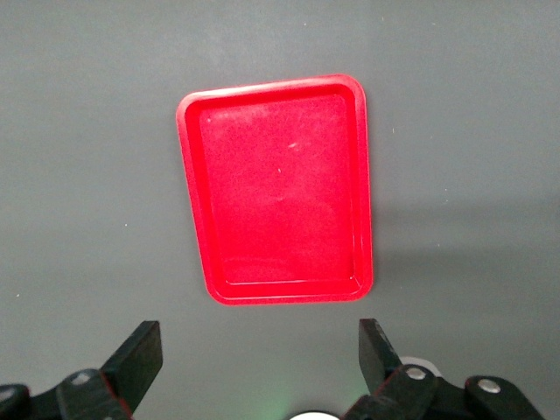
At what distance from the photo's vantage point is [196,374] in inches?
24.94

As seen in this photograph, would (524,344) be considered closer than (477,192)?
No

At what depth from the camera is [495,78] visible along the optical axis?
447mm

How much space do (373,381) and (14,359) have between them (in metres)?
0.820

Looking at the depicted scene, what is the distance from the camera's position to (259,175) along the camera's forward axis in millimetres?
517

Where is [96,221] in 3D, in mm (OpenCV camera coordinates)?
(-314, 14, 570)

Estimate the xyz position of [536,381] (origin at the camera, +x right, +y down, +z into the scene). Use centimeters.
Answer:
(42.2, 27.8, 55.9)

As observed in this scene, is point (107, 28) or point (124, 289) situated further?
point (124, 289)

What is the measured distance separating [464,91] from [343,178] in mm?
199

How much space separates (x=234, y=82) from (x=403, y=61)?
23.4cm

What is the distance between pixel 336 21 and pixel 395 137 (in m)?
0.176

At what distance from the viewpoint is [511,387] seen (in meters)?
0.096

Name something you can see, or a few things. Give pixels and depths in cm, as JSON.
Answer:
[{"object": "red tray", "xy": [280, 188], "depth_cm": 51.9}]

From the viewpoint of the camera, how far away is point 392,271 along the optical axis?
0.537 meters

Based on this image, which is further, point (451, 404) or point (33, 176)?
point (33, 176)

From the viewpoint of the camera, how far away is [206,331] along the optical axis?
1.985 ft

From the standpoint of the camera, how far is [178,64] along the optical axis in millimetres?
486

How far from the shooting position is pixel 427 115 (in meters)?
0.468
